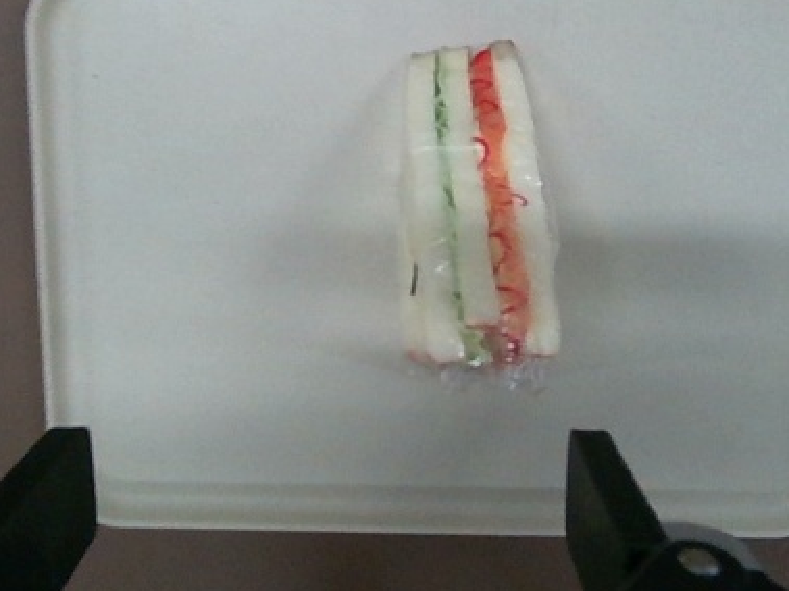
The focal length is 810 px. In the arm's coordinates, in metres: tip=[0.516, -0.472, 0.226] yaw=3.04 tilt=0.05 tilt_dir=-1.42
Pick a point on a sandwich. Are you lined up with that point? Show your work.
Sandwich: at (479, 211)
Where the gripper would land: (374, 243)
Error right in the image ≈ 0.044 m
Error up in the image ≈ 0.022 m
Image right, in the arm's axes = (cos(yaw), sin(yaw)) = (cos(3.04), sin(3.04)) = (-0.995, 0.101)
Image up, in the arm's axes = (-sin(yaw), cos(yaw)) = (-0.101, -0.995)
Move = error right × image right + error up × image up = 0.044 × (-0.995, 0.101) + 0.022 × (-0.101, -0.995) = (-0.046, -0.017) m
New position = tip + move = (0.516, -0.472) + (-0.046, -0.017) = (0.470, -0.489) m
Length of the move = √((-0.046)² + (-0.017)²) = 0.049 m
Lined up (within 0.02 m)? 0.049 ≥ 0.02, so no
